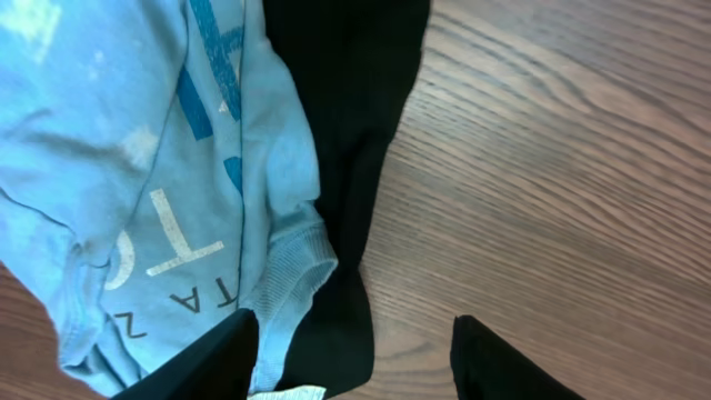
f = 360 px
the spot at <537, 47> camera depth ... 6.2 in
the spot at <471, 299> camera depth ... 7.9 in
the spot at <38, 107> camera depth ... 5.3 in
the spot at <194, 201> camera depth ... 5.6 in
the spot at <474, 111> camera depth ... 6.6 in
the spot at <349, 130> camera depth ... 6.2 in
